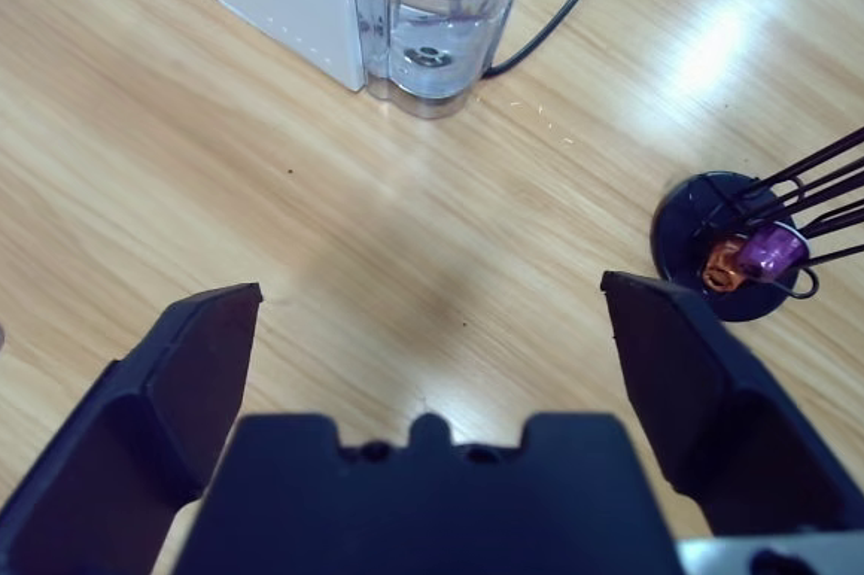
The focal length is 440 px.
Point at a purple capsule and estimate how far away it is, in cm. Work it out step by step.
Pixel: (778, 245)
Opposite edges: (753, 235), (787, 269)
Size in pixels = sqrt((787 - 753)**2 + (269 - 235)**2) = 48 px
Real size ~ 2.6 cm
Distance = focal length * real size / size in pixels = 440 * 2.6 / 48 = 23.8 cm
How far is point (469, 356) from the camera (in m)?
0.301
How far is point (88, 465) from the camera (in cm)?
6.3
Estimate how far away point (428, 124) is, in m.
0.322
